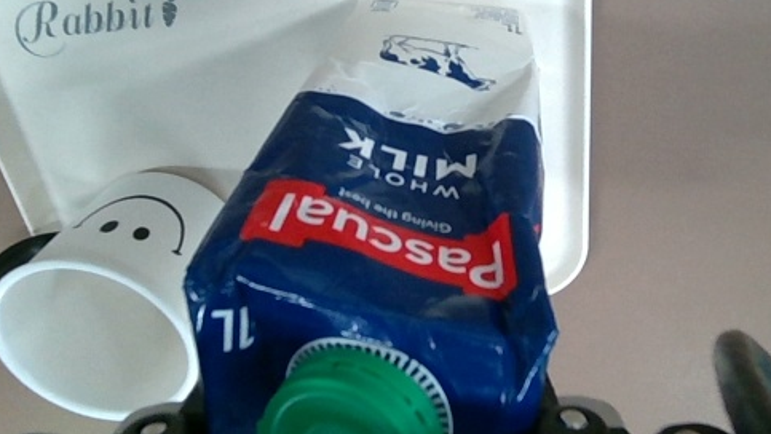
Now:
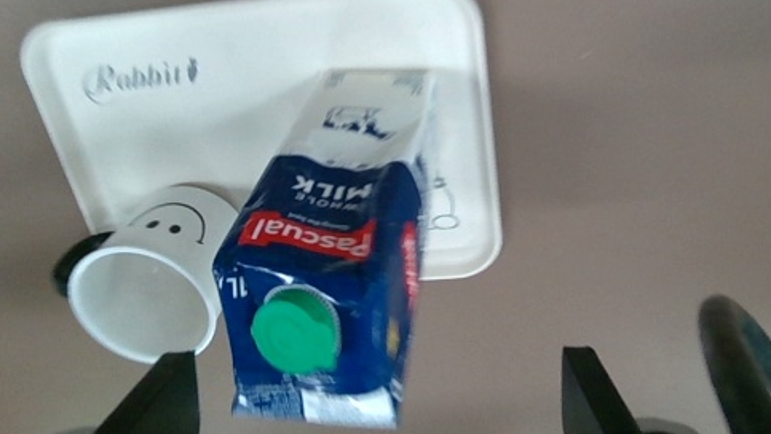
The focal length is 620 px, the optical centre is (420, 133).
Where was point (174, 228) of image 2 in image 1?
[140, 233]
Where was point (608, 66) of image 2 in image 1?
[761, 5]
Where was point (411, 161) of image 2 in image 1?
[534, 124]
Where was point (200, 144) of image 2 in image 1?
[179, 113]
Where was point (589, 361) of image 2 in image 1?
on the gripper
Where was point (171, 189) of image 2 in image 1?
[139, 175]
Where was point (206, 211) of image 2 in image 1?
[187, 207]
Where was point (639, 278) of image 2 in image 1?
[763, 297]
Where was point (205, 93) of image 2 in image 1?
[187, 40]
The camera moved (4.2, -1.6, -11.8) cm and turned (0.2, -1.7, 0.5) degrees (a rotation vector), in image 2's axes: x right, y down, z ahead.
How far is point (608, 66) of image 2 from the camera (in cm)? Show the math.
Match in image 1: (761, 5)
Lens distortion: small
With the camera's turn undone = (761, 5) rotated by (-0.2, 1.7, -0.5) degrees = (784, 2)
Parallax in x = 784 - 608 = 176 px
Pixels from centre = 784 - 420 = 364 px
Depth = (focal length * move right - pixels from centre * move ahead) / parallax = (620 * 4.2 - 364 * (-11.8)) / 176 = (2604 - (-4295.2)) / 176 = 6899.2 / 176 = 39.2 cm
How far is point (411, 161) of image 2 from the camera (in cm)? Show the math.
Match in image 1: (534, 124)
Lens distortion: small
With the camera's turn undone = (534, 124) rotated by (-0.2, 1.7, -0.5) degrees = (553, 125)
Parallax in x = 553 - 411 = 142 px
Pixels from centre = 553 - 420 = 133 px
Depth = (focal length * move right - pixels from centre * move ahead) / parallax = (620 * 4.2 - 133 * (-11.8)) / 142 = (2604 - (-1569.4)) / 142 = 4173.4 / 142 = 29.4 cm
